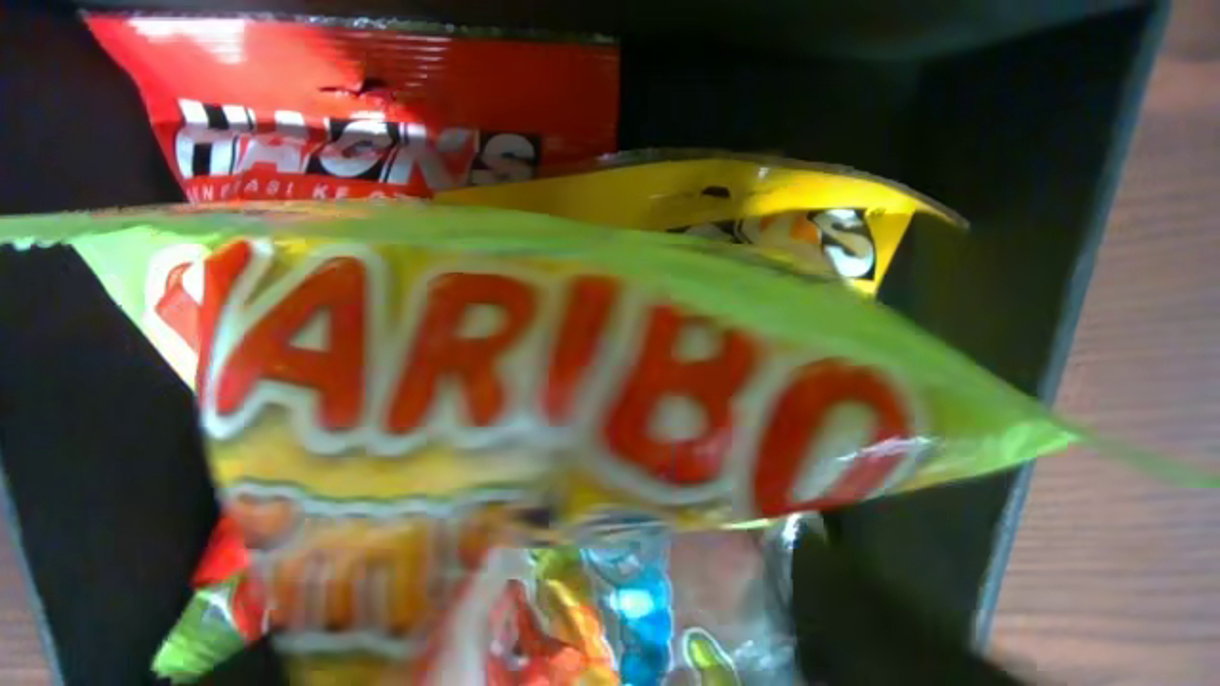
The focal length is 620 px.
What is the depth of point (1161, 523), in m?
0.197
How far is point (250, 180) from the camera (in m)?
0.140
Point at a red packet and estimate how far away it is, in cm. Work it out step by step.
Pixel: (311, 107)
Opposite edges: (148, 107), (616, 115)
Size in pixels = sqrt((616 - 148)**2 + (115 - 107)**2) = 468 px
Physical size ~ 11.0 cm
Depth = focal length * physical size / size in pixels = 620 * 11.0 / 468 = 14.6 cm
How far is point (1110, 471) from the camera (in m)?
0.193
